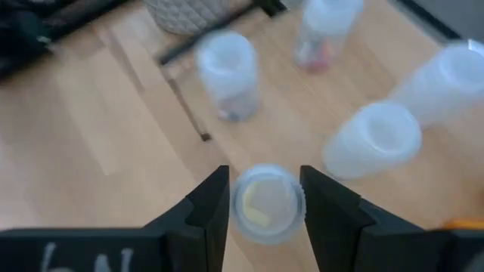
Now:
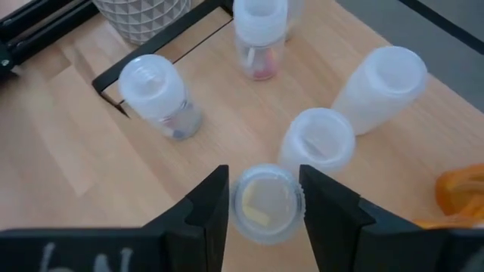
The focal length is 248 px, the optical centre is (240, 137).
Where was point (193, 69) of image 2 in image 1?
hidden
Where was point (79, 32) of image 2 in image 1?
[114, 16]
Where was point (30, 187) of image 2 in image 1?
[59, 162]
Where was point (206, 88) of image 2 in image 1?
[260, 76]
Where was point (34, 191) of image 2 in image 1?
[62, 167]
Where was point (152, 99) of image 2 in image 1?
[230, 77]
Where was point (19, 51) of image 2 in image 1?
[58, 29]
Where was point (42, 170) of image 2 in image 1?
[71, 147]
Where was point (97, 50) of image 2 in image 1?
[132, 34]
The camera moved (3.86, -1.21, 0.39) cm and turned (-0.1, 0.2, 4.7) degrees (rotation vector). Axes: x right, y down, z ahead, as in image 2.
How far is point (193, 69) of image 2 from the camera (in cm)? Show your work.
Match in image 1: hidden, so can't triangulate
Estimated depth ≈ 20.1 cm
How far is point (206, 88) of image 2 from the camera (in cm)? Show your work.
Match in image 1: (260, 76)
Lens distortion: small
With the camera's turn undone = (260, 76) rotated by (0.1, -0.2, -4.7) degrees = (254, 74)
Disparity in x = 254 - 206 = 48 px
Pixels from centre = 254 - 240 = 14 px
Depth = (focal length * move right - pixels from centre * move ahead) / disparity = (248 * 3.86 - 14 * 0.39) / 48 = (957.28 - 5.46) / 48 = 951.82 / 48 = 19.8 cm
